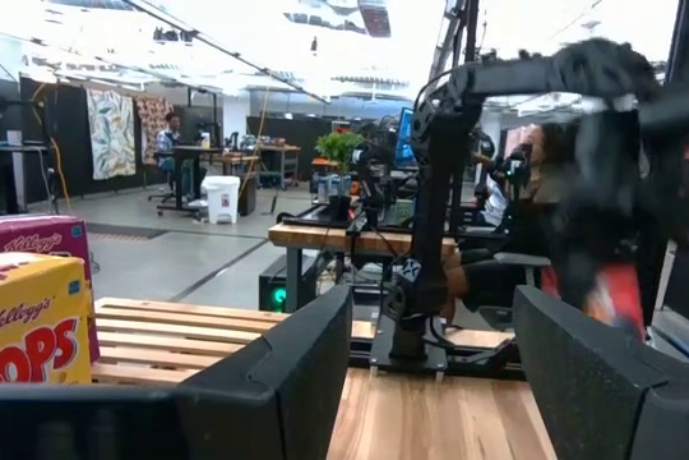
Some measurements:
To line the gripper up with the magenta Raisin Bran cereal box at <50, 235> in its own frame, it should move 0.273 m to the left and 0.051 m down.
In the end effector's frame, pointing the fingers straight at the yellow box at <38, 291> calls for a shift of 0.192 m to the left and 0.042 m down.
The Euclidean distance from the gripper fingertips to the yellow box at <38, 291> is 0.214 m.
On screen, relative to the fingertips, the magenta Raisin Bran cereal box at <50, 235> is higher.
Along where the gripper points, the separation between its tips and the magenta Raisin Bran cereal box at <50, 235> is 0.189 m.
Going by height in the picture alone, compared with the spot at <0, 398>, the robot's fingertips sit higher.
